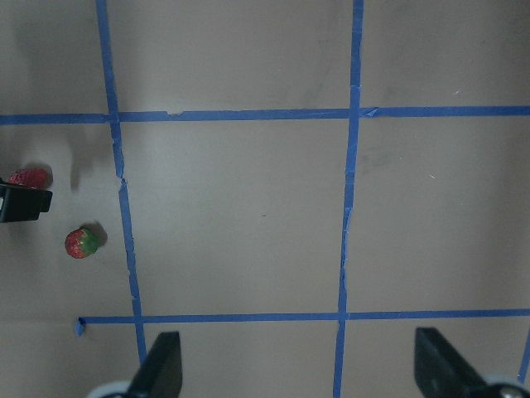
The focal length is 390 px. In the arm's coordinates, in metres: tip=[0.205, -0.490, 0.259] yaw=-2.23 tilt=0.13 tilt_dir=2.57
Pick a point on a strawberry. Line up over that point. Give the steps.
Strawberry: pixel (81, 244)
Where the gripper would land: (276, 198)
Gap right in the image ~ -0.204 m
Gap up in the image ~ -0.038 m
Image right, in the arm's axes = (cos(yaw), sin(yaw)) = (cos(-2.23), sin(-2.23)) = (-0.612, -0.790)
Image up, in the arm's axes = (-sin(yaw), cos(yaw)) = (0.790, -0.612)
Move = gap right * image right + gap up * image up = -0.204 * (-0.612, -0.790) + (-0.038) * (0.790, -0.612) = (0.095, 0.184) m
Target = tip + move = (0.205, -0.490) + (0.095, 0.184) = (0.300, -0.306) m
Distance to move = sqrt(0.095**2 + 0.184**2) = 0.207 m
Lined up already (within 0.02 m)? 0.207 >= 0.02, so no
